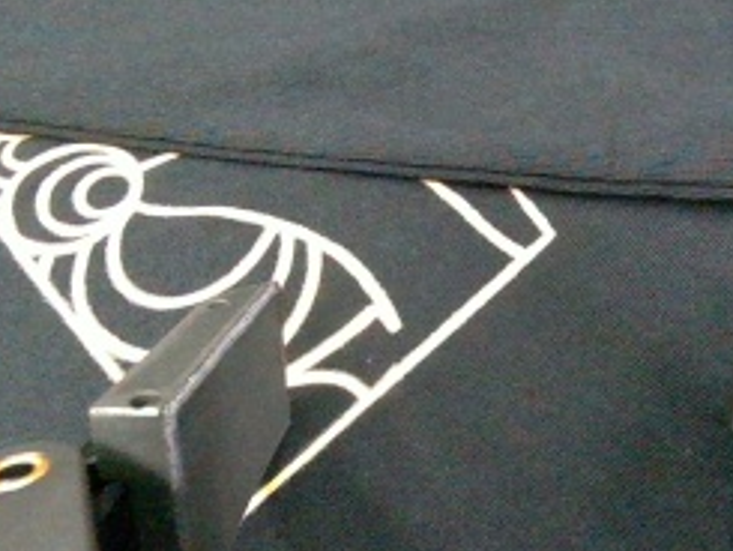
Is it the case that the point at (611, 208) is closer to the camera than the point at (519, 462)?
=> No
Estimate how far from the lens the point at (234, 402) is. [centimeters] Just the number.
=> 7.5
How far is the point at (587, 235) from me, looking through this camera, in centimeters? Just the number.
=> 11.4
